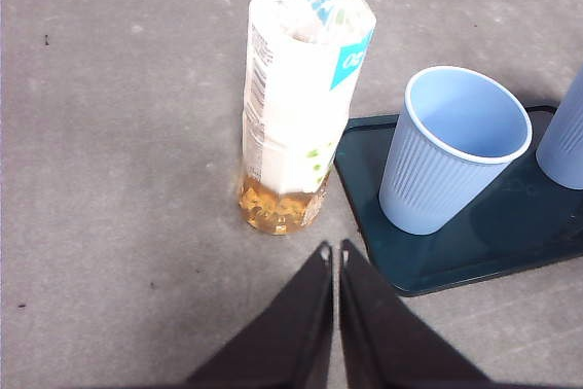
Input: Jaw opening for the cup at (463, 129)?
Output: around 7.4 centimeters
Input: what length is the cup at (463, 129)
Output: around 11.7 centimeters
Input: Which one's further back, the cup at (463, 129) or the bottle at (312, 21)?
Output: the cup
